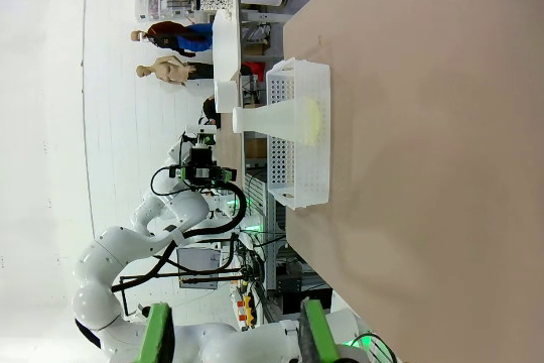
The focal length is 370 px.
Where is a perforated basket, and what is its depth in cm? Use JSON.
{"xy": [298, 165], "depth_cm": 66.4}
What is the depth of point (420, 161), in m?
0.398
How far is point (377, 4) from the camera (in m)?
0.433
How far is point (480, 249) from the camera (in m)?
0.303
